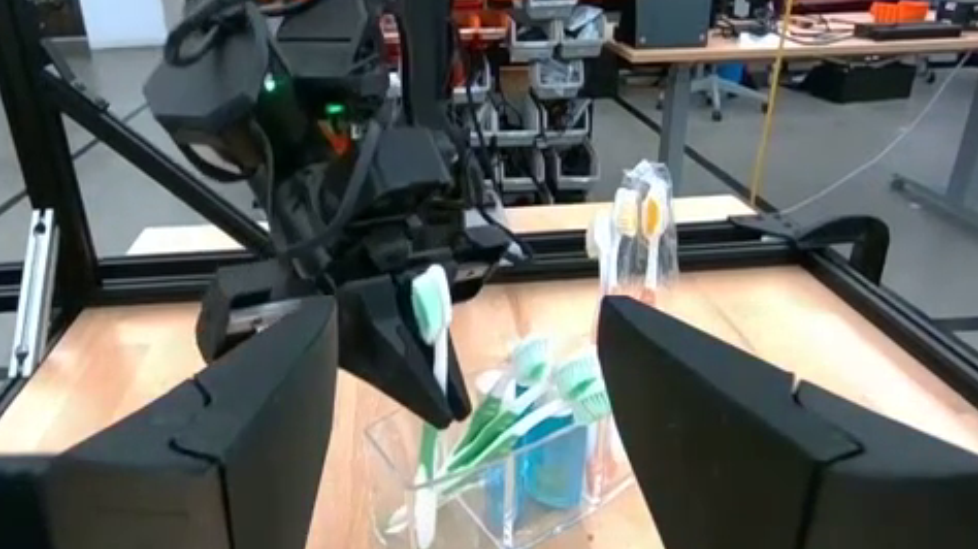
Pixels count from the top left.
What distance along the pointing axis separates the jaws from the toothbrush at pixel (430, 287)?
About 19.7 centimetres, forward only.

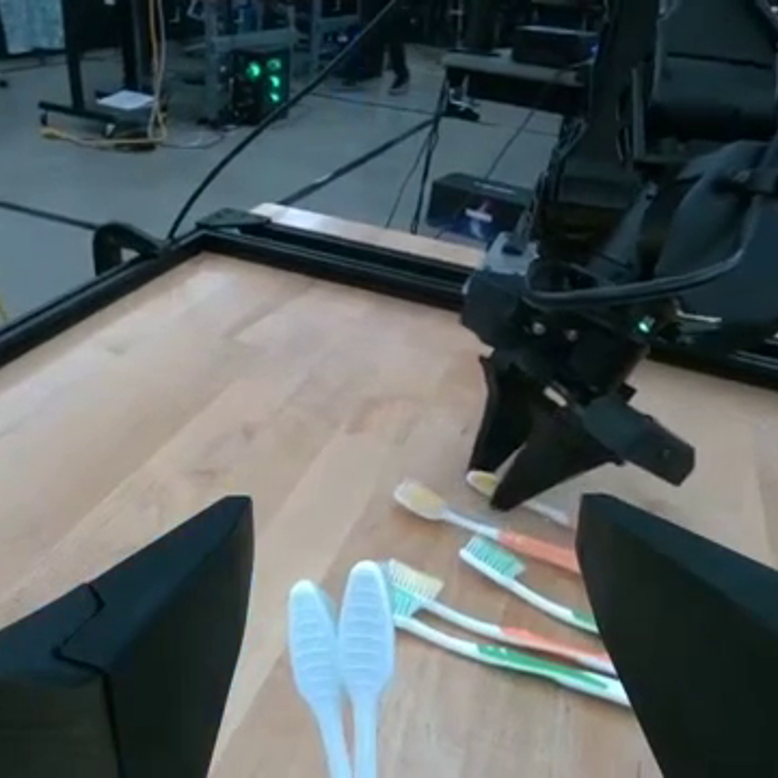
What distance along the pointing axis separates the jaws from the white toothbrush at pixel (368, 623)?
About 4.3 centimetres, forward only.

